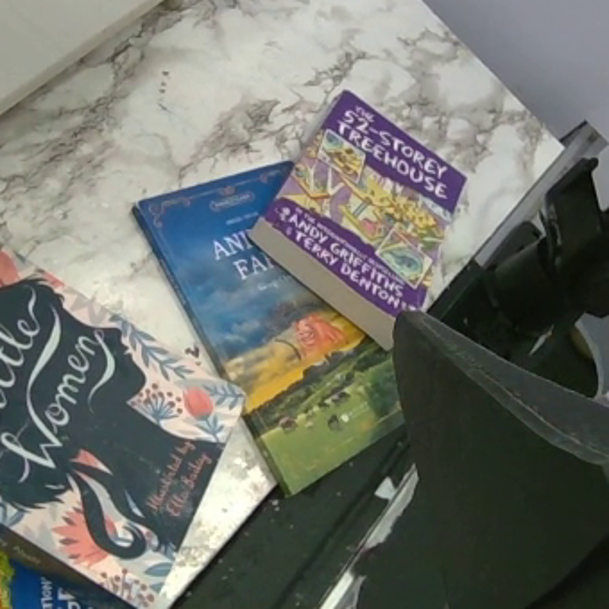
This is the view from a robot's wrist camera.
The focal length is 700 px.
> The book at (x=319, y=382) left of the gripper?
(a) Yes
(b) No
b
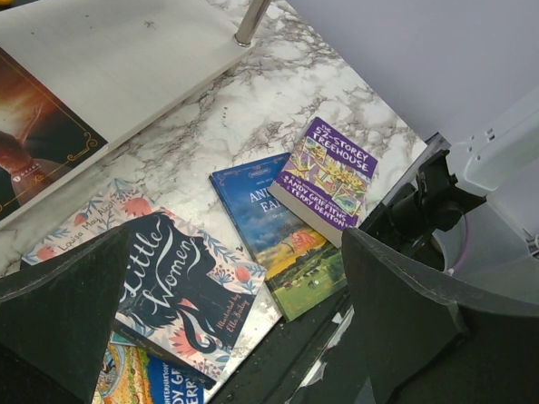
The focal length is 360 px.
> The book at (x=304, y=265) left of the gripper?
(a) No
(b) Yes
a
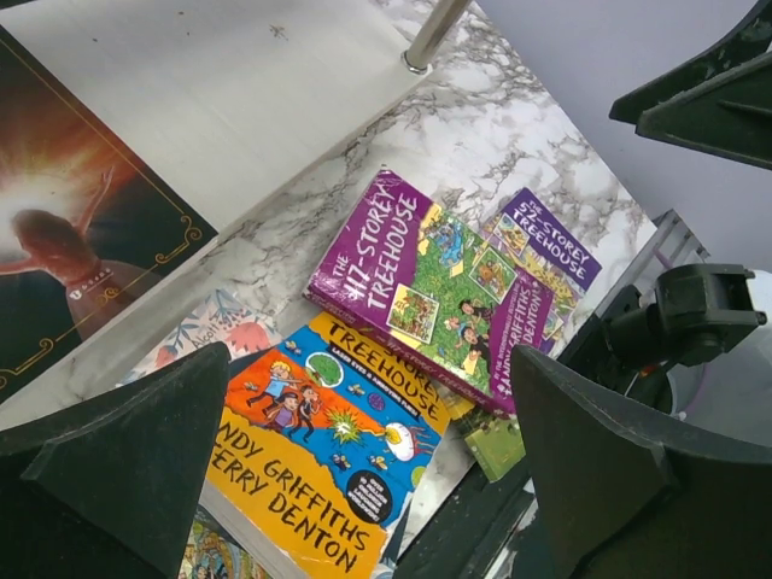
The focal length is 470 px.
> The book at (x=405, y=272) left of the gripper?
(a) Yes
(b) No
b
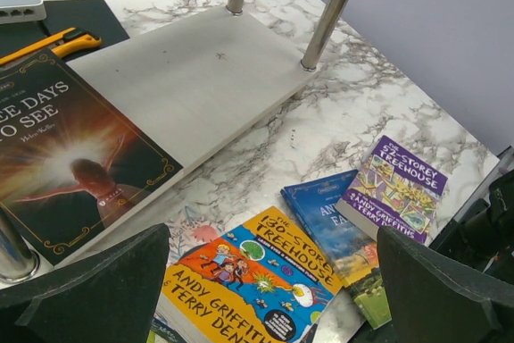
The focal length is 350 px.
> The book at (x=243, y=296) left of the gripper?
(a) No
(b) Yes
b
